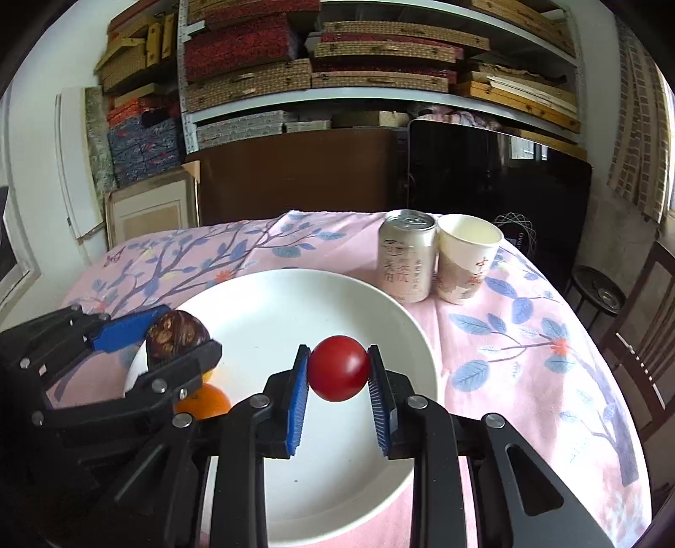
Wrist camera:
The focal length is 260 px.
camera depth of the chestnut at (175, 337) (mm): 118
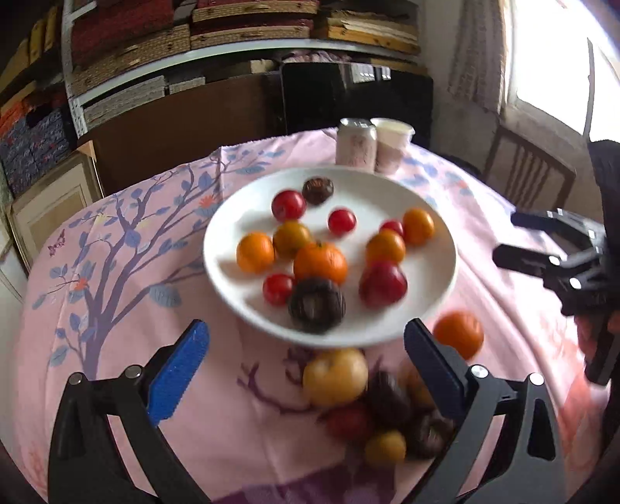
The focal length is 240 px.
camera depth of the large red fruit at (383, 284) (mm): 170
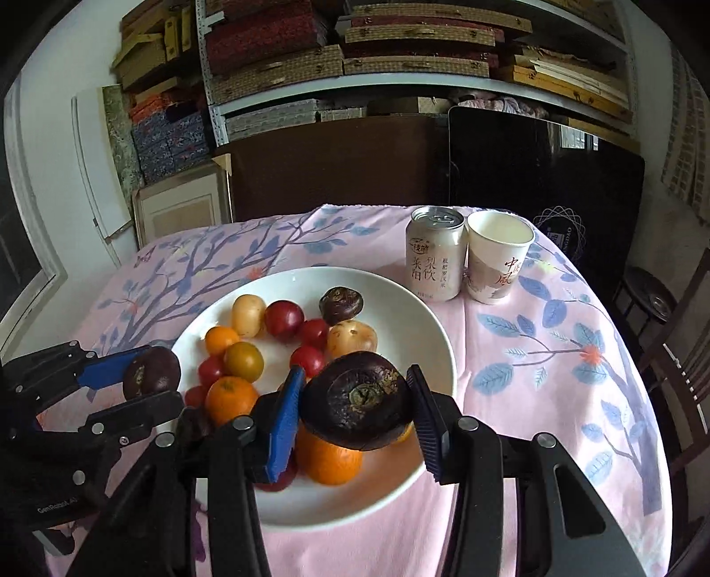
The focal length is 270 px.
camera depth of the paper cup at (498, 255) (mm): 229
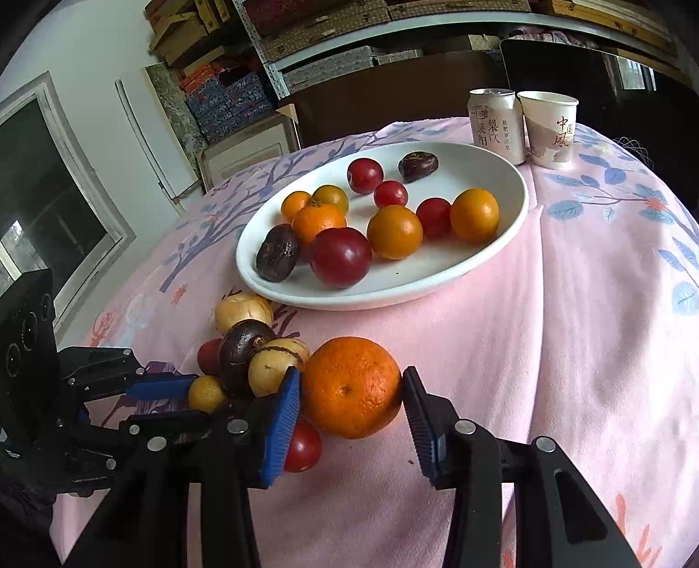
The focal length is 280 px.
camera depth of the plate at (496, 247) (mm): 137
